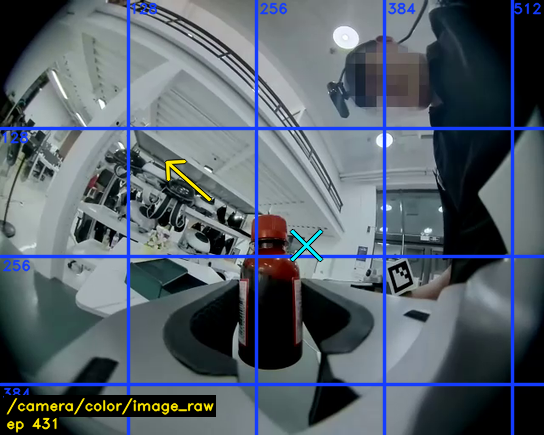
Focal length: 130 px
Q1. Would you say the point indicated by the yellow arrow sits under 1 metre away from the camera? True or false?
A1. False

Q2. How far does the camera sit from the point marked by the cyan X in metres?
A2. 4.59 metres

